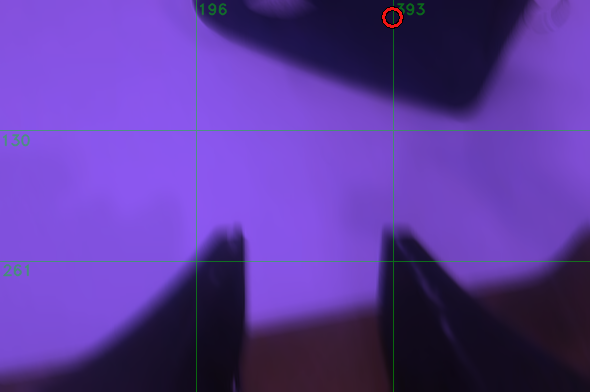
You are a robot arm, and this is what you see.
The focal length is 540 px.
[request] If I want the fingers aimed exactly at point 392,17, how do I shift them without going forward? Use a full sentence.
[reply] The horizontal and vertical correction to target point 392,17 is 1.8 inches right and 1.0 inches up.
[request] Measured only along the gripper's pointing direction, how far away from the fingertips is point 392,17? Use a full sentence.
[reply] Measured along the approach axis, the fingertips are short of point 392,17 by 8.3 inches.
